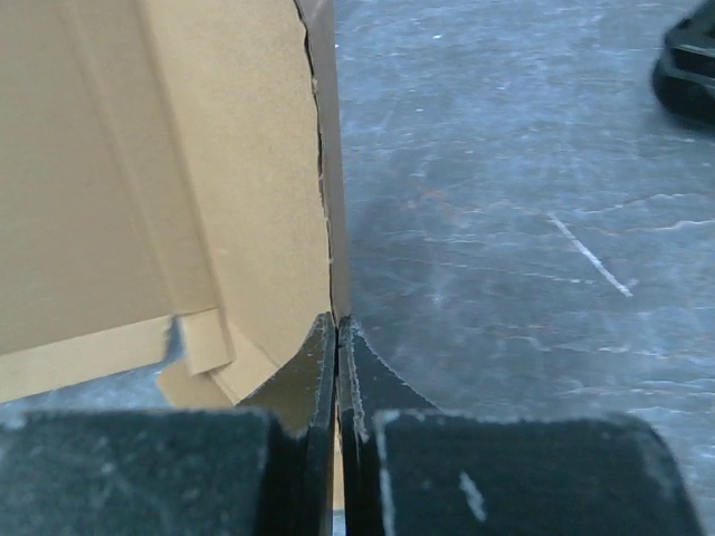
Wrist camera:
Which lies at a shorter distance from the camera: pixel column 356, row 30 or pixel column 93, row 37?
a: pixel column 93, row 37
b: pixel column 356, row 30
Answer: a
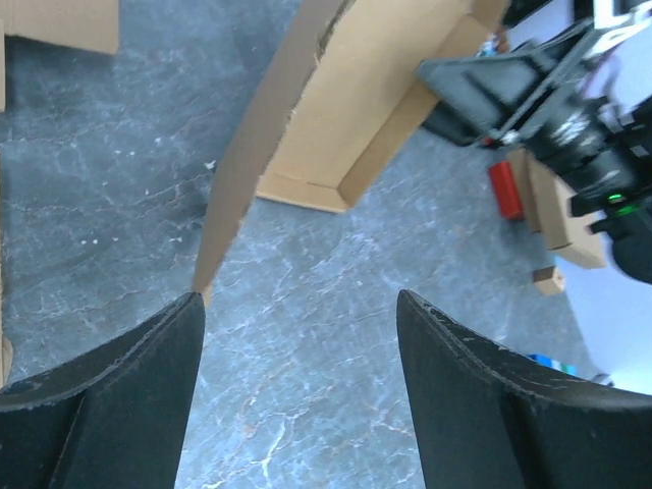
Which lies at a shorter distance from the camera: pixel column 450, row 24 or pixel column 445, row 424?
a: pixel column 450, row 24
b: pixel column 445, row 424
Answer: b
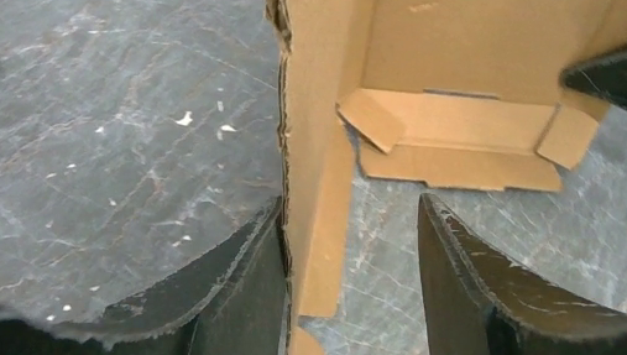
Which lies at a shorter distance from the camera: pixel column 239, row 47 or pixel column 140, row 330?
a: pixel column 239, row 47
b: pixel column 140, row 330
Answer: b
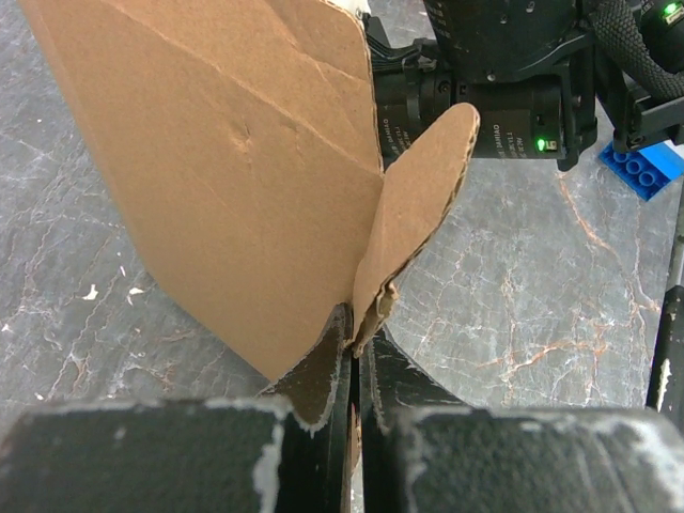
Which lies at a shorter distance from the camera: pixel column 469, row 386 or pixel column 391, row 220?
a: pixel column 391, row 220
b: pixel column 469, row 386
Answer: a
